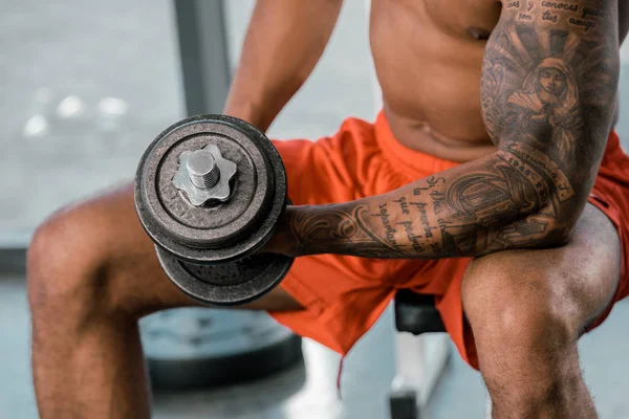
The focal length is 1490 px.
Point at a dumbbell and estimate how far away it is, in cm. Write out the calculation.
Pixel: (214, 207)
Opposite edges: (195, 117), (235, 304)
Size in the image = sqrt((235 - 195)^2 + (304 - 117)^2) = 191 px
Physical size: about 21.2 cm
Depth = focal length * physical size / size in the image = 1490 * 21.2 / 191 = 165.4 cm
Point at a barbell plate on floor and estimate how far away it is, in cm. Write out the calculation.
Pixel: (214, 348)
Opposite edges: (145, 348), (300, 346)
Size in the image = sqrt((300 - 145)^2 + (348 - 346)^2) = 155 px
Physical size: about 27.4 cm
Depth = focal length * physical size / size in the image = 1490 * 27.4 / 155 = 263.4 cm
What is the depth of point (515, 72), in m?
1.70
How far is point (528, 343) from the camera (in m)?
1.63
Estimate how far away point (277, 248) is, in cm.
171.1
